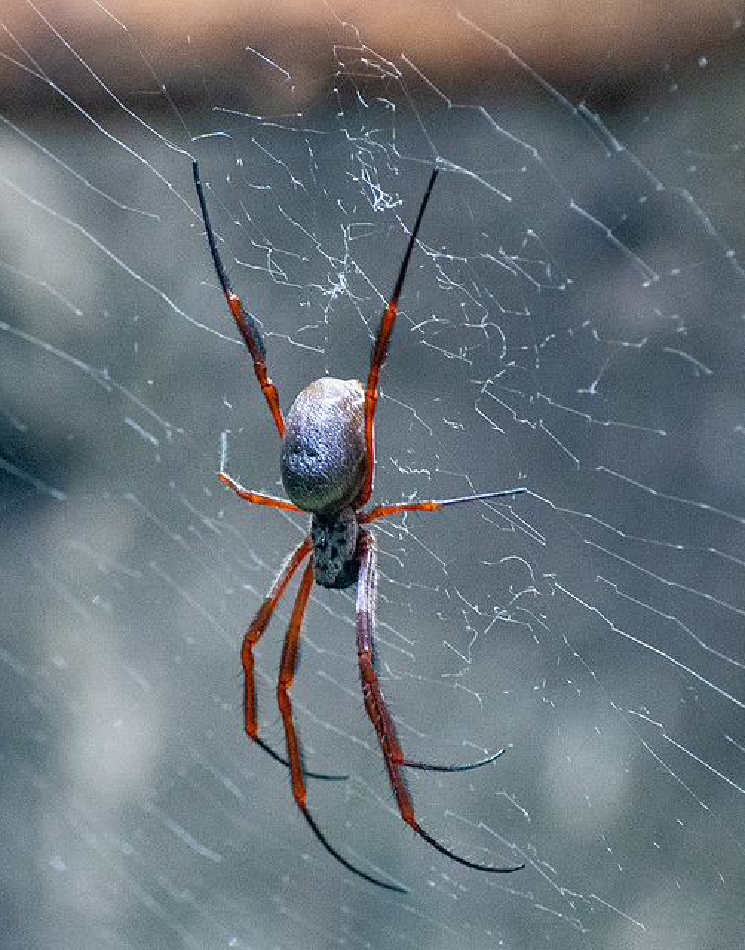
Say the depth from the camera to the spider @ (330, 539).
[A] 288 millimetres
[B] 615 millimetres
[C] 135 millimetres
C
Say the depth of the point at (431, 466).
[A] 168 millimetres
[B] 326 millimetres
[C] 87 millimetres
A
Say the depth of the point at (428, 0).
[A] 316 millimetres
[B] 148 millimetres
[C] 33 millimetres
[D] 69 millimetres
B
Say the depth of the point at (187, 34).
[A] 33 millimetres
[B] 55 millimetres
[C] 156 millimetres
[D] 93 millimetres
C
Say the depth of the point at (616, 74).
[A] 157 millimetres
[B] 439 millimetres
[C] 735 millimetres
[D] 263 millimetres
A
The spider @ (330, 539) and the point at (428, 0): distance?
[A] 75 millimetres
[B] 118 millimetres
A
